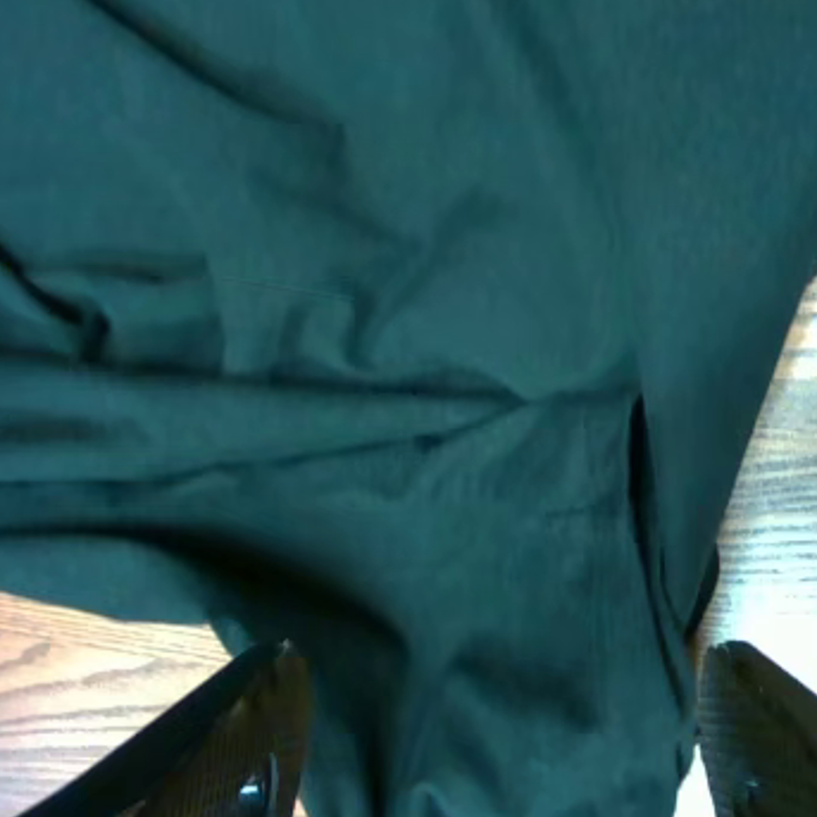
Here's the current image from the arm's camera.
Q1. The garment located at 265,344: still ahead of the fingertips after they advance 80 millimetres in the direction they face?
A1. yes

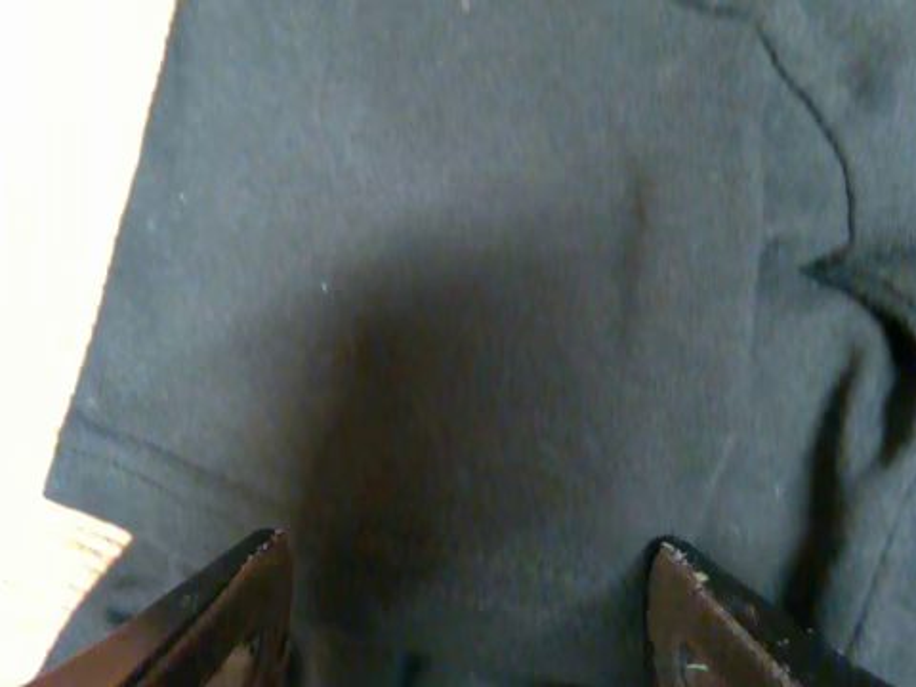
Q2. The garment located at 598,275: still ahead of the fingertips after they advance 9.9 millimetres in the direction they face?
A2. yes

